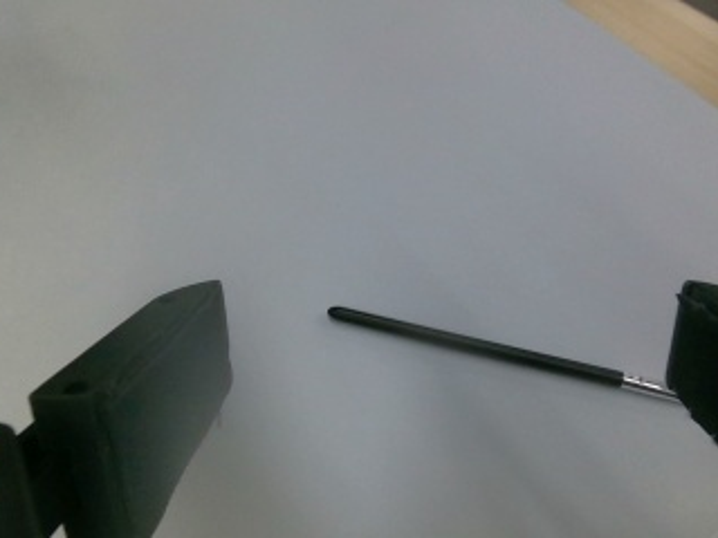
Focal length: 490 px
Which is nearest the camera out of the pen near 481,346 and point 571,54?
The pen near 481,346.
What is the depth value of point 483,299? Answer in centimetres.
19.7 cm.
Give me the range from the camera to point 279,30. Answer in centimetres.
30.5 cm.
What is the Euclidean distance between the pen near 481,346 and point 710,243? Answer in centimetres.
11.6 cm.
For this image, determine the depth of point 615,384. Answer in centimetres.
17.3 cm.
